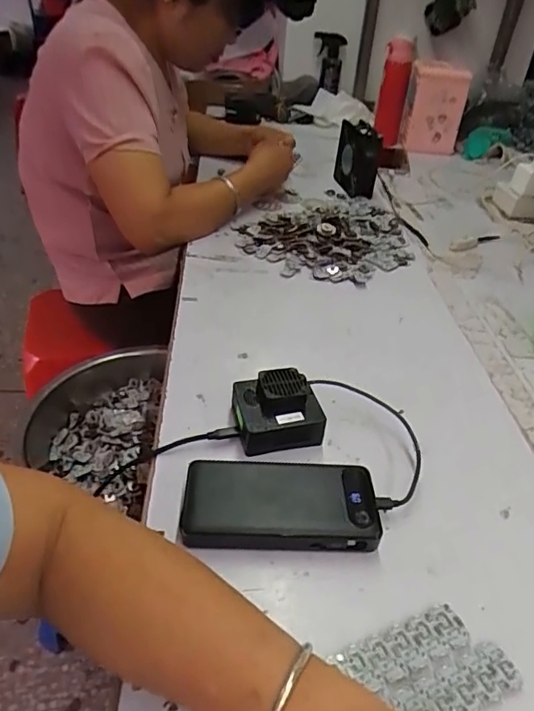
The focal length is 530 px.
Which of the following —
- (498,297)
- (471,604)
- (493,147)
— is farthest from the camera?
(493,147)

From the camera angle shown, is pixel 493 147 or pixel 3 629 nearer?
pixel 3 629

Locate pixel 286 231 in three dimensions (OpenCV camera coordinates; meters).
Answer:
(0.032, -0.200, 0.853)

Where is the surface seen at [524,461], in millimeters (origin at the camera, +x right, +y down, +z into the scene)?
(253, 104, 518)

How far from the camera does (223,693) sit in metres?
0.256

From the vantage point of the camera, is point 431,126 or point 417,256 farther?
point 431,126

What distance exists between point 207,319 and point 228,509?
0.983 feet

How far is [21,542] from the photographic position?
28.9 cm

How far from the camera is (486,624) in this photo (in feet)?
1.256

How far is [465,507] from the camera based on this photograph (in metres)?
0.467

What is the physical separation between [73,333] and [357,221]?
0.602 metres

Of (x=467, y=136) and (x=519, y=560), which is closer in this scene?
(x=519, y=560)

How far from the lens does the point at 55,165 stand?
80.4cm

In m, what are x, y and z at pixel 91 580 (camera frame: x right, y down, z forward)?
(-0.094, 0.120, 0.282)

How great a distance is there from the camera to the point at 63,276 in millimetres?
999

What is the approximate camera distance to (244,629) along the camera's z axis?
280 mm

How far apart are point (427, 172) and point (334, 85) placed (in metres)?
0.710

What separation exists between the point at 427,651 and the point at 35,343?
0.949 m

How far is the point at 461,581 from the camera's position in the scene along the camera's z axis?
409 mm

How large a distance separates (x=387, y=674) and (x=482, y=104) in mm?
1595

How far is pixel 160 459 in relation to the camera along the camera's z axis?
479 millimetres

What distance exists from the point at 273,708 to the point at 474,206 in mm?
1040

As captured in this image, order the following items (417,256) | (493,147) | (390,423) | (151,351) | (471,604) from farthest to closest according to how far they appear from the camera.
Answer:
(493,147)
(151,351)
(417,256)
(390,423)
(471,604)
